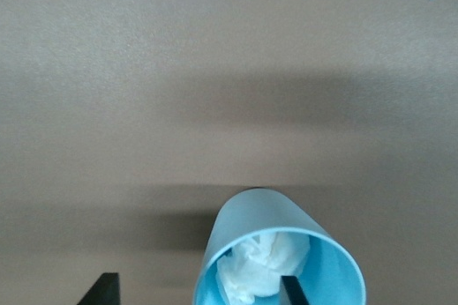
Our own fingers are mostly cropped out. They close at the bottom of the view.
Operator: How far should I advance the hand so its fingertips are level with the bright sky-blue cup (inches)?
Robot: 0.4 inches
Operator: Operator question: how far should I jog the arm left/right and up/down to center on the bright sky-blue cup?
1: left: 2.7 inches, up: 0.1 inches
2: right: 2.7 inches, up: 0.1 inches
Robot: 2
